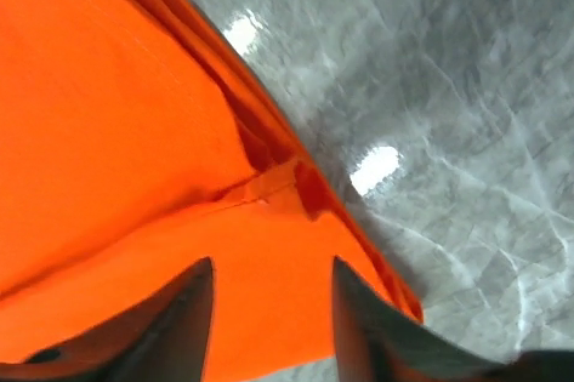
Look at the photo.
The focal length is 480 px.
**distance from fingertips to the orange cloth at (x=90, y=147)?**
About 9.9 centimeters

